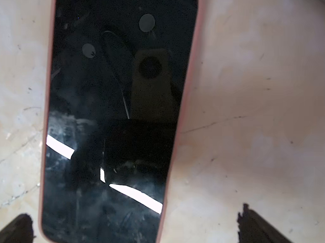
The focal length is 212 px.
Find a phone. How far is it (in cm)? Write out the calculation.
Pixel: (117, 107)
Edges: (44, 97), (182, 117)
Apparent span = √((182 - 44)² + (117 - 97)²) = 139 px
Physical span ≈ 7.7 cm
Depth = focal length · physical span / apparent span = 212 · 7.7 / 139 = 11.7 cm
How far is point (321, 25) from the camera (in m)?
0.11
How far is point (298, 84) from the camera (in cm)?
11.5
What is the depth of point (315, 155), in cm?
12.1
